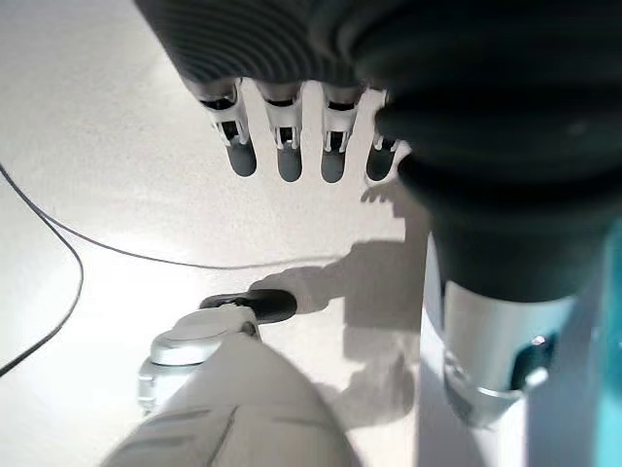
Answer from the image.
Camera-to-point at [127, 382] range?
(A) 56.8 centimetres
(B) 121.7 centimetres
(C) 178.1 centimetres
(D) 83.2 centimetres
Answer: A
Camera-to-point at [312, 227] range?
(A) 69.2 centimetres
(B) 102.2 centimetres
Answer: A
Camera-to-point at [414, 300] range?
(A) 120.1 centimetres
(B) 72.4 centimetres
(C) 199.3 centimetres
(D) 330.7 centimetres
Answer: B
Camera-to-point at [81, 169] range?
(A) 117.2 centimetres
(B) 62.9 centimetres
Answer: B
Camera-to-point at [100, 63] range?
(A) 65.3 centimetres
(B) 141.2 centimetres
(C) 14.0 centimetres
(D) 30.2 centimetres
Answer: A
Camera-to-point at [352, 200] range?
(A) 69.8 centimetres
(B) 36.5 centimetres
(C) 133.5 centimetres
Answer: A
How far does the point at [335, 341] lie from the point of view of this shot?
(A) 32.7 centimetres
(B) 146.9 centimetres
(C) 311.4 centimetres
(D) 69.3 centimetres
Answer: D
